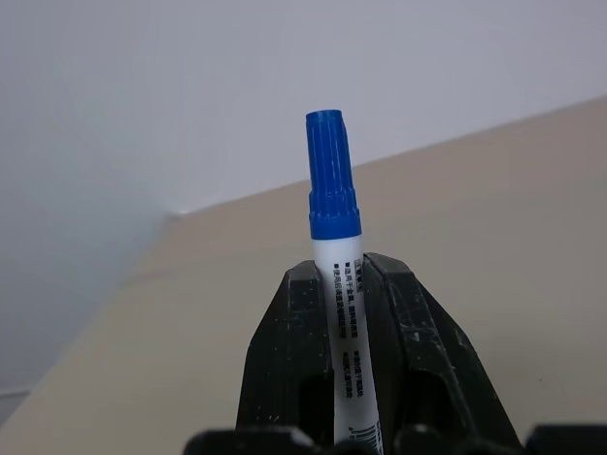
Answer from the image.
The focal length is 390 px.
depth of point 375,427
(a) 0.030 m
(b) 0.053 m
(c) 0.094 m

c

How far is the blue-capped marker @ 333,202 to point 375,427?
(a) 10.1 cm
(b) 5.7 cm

b

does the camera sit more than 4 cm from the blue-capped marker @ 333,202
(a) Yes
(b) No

a

